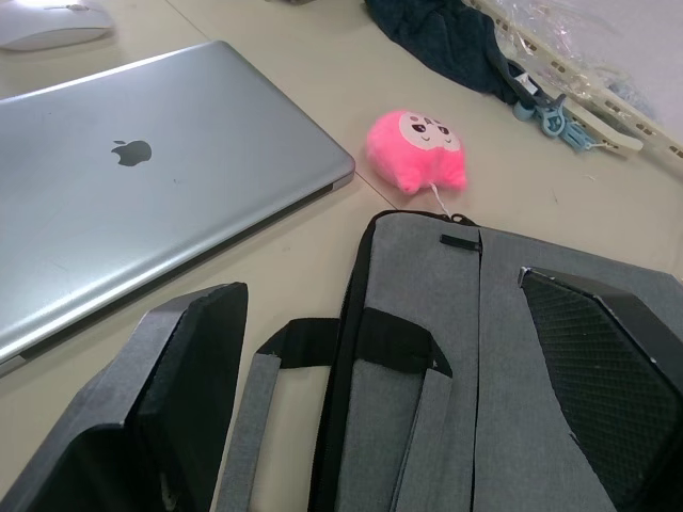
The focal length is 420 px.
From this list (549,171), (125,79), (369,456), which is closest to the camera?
(369,456)

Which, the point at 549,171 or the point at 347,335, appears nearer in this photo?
the point at 347,335

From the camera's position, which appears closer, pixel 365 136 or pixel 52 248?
pixel 52 248

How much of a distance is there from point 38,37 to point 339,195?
1.068 feet

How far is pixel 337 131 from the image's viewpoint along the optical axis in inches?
16.84

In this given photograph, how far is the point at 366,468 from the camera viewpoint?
25.0 cm

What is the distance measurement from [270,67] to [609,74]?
17.13 inches

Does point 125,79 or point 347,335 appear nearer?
point 347,335

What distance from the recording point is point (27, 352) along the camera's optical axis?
25.6 centimetres

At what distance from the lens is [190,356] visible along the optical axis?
0.223 ft

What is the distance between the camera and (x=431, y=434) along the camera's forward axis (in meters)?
0.26

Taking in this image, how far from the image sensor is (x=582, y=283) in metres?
0.08

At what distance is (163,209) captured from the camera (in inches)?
12.55

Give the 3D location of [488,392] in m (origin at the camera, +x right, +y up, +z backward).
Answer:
(0.100, -0.093, -0.286)

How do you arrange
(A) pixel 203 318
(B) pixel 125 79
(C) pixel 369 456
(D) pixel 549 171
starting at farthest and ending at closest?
(D) pixel 549 171 → (B) pixel 125 79 → (C) pixel 369 456 → (A) pixel 203 318

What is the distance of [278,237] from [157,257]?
0.312 ft

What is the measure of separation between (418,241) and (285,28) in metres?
0.34

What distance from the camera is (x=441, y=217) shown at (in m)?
0.37

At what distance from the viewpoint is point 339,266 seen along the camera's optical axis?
1.145 feet

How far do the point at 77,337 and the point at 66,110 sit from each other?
0.21 m

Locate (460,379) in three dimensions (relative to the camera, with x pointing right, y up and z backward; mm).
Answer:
(81, -84, -286)

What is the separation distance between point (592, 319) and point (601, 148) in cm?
53.7

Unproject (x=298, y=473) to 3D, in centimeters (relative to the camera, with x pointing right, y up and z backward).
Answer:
(-2.7, -13.6, -26.3)
